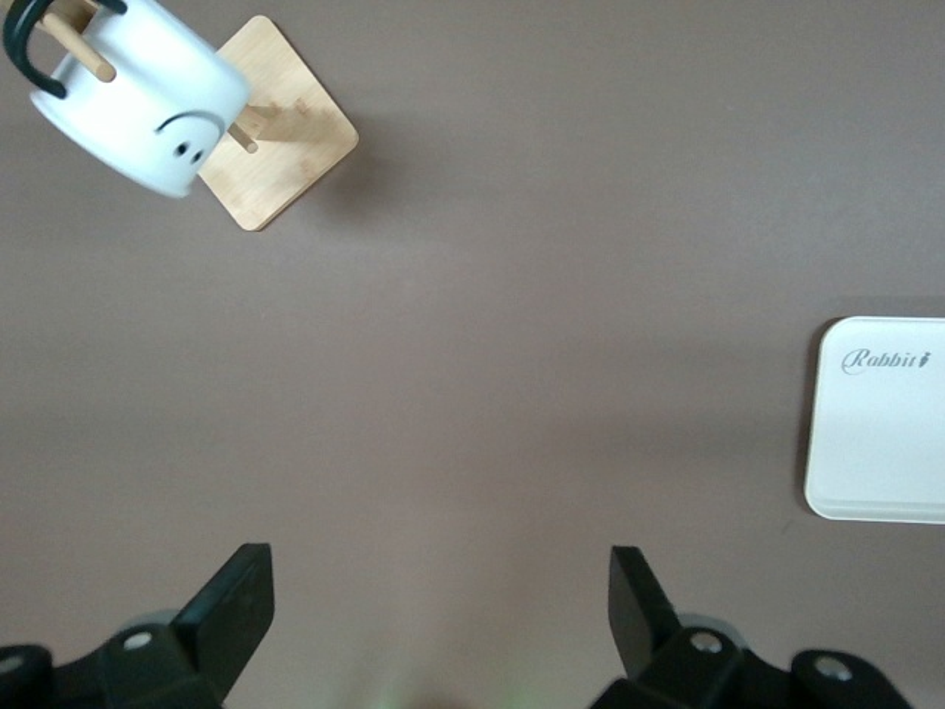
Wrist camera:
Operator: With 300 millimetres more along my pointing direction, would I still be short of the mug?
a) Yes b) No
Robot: b)
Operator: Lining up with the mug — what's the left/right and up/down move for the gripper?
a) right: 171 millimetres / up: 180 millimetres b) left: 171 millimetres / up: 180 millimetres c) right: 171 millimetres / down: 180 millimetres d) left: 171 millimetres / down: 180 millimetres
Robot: b)
